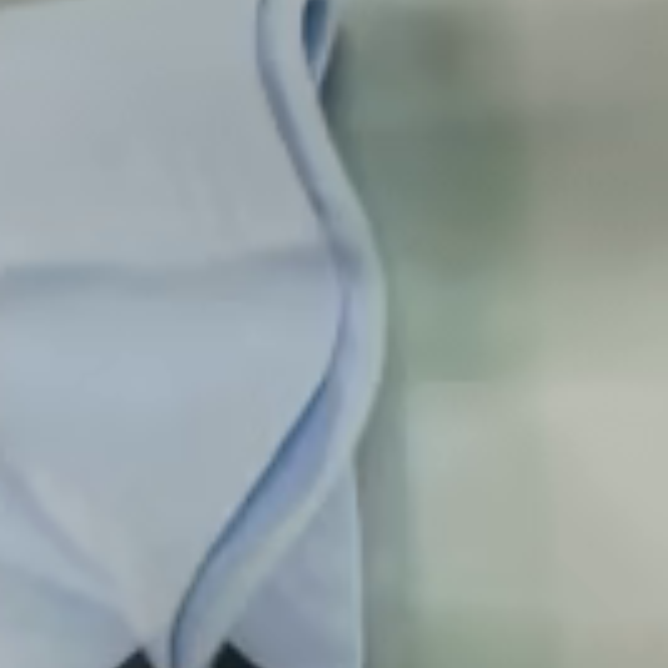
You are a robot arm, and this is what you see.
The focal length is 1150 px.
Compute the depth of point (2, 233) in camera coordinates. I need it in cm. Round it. approximately 21cm
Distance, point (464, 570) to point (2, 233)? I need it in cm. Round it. approximately 10cm
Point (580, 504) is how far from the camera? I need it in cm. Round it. approximately 20cm
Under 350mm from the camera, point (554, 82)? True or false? true
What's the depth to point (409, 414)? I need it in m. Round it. approximately 0.20m
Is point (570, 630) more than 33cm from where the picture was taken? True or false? false
